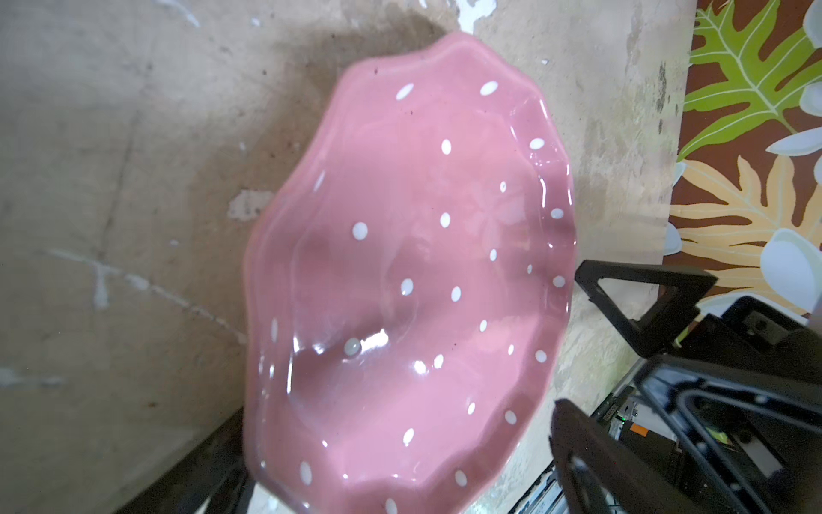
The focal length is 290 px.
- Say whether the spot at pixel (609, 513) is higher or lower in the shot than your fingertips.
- lower
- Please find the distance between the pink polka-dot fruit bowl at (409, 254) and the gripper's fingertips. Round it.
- 2 in
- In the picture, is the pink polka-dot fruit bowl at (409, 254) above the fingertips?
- yes
